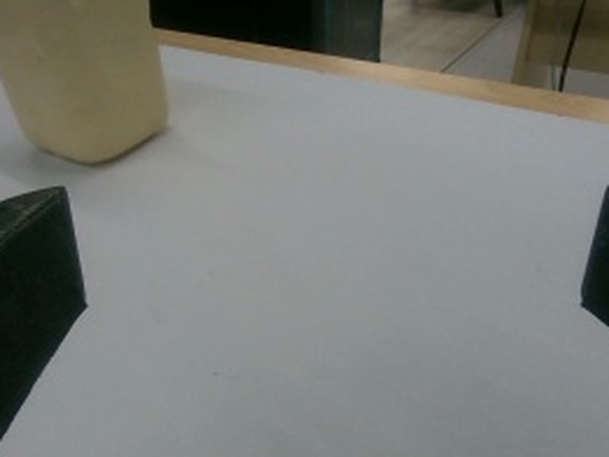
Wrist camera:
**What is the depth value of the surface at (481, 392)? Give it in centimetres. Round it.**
Approximately 19 centimetres.

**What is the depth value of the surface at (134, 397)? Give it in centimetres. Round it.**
Approximately 19 centimetres.

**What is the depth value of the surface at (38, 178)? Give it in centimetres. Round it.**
Approximately 33 centimetres.

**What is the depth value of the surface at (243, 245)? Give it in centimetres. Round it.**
Approximately 26 centimetres.

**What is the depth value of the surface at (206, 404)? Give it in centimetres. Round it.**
Approximately 19 centimetres.

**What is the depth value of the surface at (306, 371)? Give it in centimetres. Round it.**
Approximately 20 centimetres.

